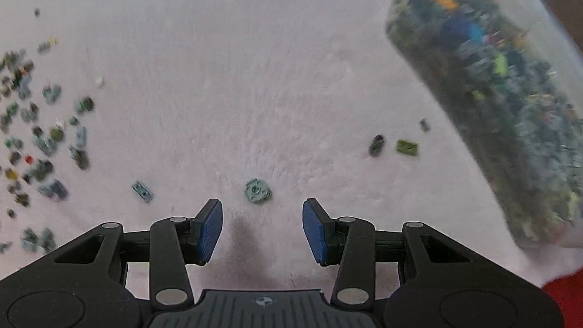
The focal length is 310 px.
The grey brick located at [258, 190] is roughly 1.8 cm across.
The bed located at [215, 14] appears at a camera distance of 28.3 cm.
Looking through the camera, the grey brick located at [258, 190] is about 21.9 cm away.
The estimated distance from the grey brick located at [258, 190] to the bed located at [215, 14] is 17.6 cm.
